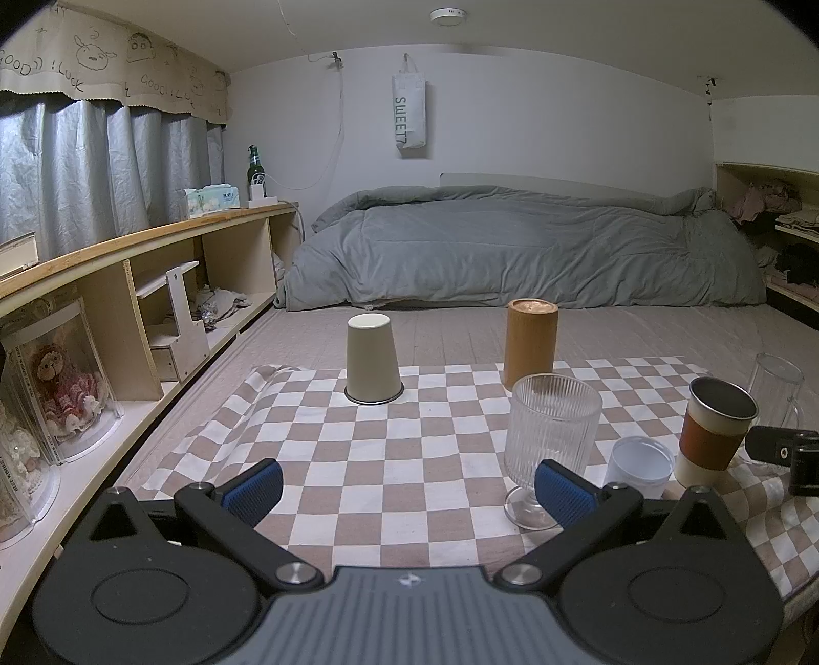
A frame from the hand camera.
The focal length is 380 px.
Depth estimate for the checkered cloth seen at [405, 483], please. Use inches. 14.5 inches.
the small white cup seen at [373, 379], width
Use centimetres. 6.6 centimetres.
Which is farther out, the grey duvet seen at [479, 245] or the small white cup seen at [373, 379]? The grey duvet.
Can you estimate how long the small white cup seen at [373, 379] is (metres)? 0.121 metres.
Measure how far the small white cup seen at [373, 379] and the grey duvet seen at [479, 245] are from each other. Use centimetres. 77.4 centimetres.
